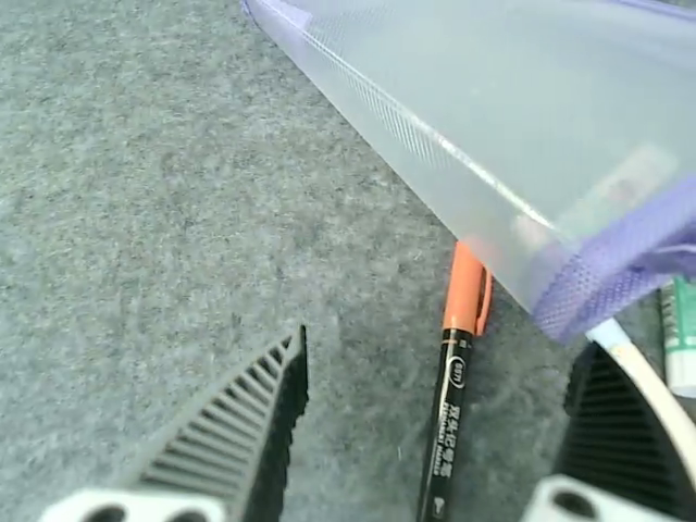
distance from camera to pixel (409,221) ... 214 mm.
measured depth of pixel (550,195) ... 217 mm.
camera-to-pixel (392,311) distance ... 197 mm.
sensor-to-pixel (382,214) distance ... 216 mm.
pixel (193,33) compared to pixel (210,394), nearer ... Pixel (210,394).
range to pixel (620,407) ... 99 mm.
